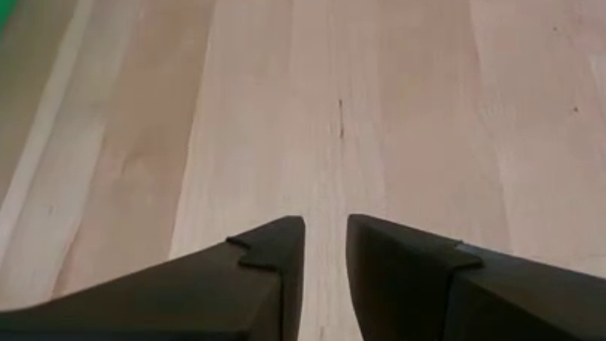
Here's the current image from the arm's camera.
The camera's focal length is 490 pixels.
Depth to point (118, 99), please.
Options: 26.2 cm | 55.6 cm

26.2 cm

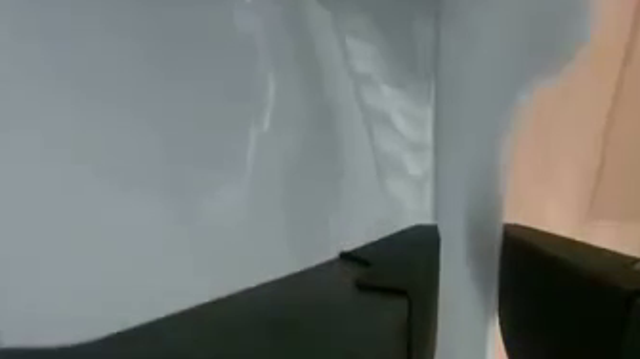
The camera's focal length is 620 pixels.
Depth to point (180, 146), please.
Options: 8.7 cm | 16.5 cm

16.5 cm

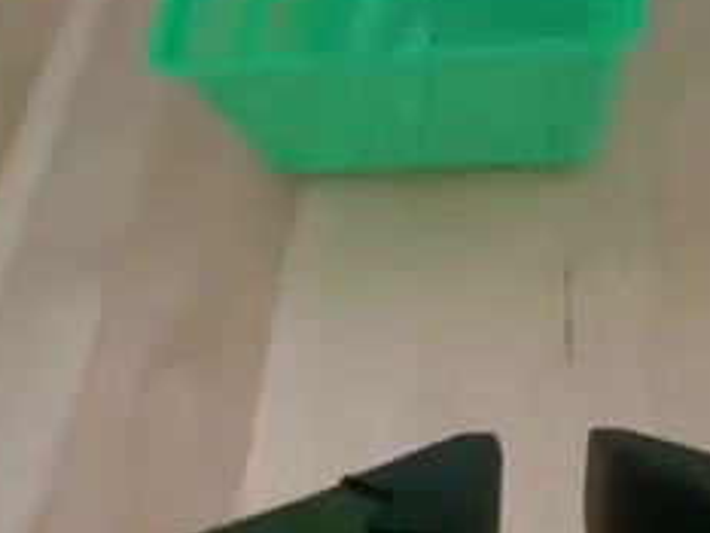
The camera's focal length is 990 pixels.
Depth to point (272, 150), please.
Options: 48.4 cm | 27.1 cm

27.1 cm

